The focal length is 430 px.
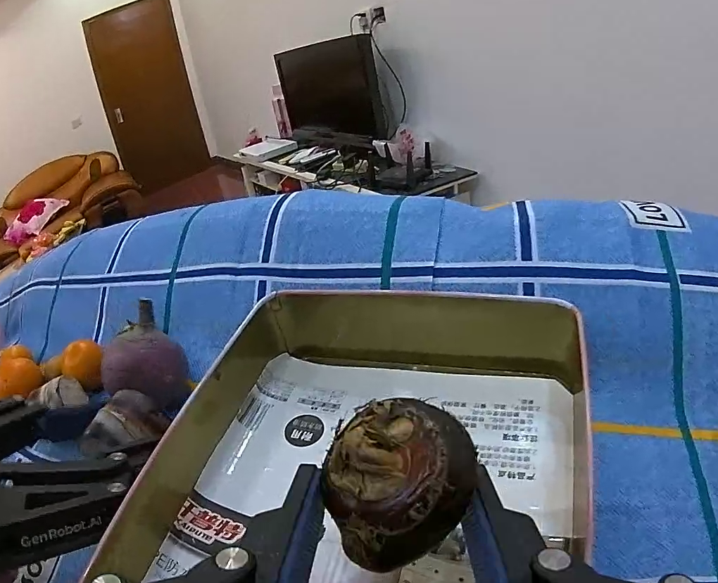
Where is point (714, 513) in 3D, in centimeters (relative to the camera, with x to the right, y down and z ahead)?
(14.7, 8.4, 11.5)

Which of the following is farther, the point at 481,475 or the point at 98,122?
the point at 98,122

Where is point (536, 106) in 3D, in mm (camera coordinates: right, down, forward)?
(517, -583, 1156)

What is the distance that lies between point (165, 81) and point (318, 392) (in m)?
4.518

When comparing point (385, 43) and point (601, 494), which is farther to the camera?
point (385, 43)

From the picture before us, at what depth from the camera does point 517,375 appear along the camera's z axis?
197 millimetres

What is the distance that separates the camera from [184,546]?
14.8cm

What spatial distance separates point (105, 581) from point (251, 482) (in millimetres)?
123

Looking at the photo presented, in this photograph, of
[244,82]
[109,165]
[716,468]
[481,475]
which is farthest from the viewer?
[109,165]

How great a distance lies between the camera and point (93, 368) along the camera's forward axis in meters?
0.250

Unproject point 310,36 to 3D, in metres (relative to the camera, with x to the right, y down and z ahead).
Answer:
(-0.263, -1.331, 1.955)

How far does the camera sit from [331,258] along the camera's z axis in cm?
25.3

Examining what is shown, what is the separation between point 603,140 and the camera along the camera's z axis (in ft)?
3.332

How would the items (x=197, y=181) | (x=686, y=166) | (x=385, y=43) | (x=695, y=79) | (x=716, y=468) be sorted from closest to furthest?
(x=716, y=468) → (x=695, y=79) → (x=686, y=166) → (x=385, y=43) → (x=197, y=181)

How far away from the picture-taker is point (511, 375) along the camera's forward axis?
0.198 metres

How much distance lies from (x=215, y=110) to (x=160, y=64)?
2.886 feet

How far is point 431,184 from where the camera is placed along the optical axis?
141.7 cm

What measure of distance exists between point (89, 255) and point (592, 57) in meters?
1.194

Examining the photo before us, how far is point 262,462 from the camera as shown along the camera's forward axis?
0.185 m

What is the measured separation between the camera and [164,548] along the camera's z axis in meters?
0.146

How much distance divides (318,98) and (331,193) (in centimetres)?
178.5

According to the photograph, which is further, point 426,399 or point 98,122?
point 98,122

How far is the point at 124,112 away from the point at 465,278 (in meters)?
4.463
